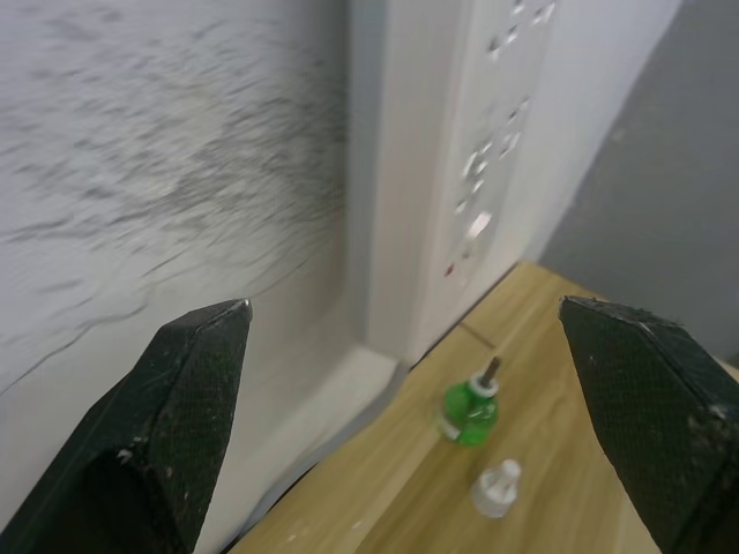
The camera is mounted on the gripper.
Input: Is the distance from the camera to the spot at (665, 474) greater than the distance to the spot at (454, 500)?
[A] Yes
[B] No
Output: B
Input: Give the depth of the spot at (203, 67) relative to the camera.
[A] 359mm
[B] 225mm
[C] 141mm
[D] 89mm
Output: D
Input: What is the Euclidean distance between the spot at (688, 458) and the spot at (665, 474)? Use mm.
Output: 6mm
Input: Along the viewing direction, how far away is the spot at (112, 130)?
[A] 390mm
[B] 81mm
[C] 137mm
[D] 231mm
Output: B
